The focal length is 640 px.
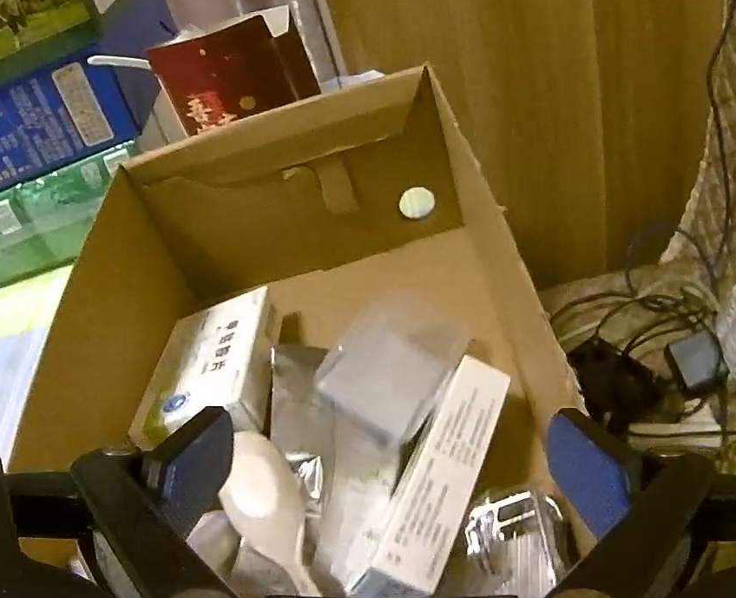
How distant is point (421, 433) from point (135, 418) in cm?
15.6

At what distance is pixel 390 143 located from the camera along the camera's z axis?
0.408 m

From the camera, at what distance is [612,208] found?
891 millimetres

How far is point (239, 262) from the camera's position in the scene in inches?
18.11

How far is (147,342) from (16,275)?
296 mm

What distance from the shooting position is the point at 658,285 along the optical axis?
0.775 metres

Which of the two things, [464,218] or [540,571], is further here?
[464,218]

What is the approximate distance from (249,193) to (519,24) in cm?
44.6

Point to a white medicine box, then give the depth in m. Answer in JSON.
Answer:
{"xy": [211, 358], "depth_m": 0.367}

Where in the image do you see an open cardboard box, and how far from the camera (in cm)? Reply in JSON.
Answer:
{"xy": [79, 289], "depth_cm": 32.1}

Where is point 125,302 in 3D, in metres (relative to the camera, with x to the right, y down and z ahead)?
(-0.143, 0.003, 0.366)

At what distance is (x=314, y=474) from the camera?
27.7cm

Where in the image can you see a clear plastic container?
[387,358]

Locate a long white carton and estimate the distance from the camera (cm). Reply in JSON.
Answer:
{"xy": [443, 470], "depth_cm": 27.1}

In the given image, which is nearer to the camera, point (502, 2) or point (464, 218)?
point (464, 218)

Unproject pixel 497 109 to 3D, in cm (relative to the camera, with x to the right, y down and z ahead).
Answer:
(15.8, -23.1, 76.2)

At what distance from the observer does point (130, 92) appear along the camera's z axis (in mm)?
494

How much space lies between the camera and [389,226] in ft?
1.484

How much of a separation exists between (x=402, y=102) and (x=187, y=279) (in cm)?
20.2

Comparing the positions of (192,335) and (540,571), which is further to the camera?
(192,335)

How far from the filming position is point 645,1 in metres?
0.688
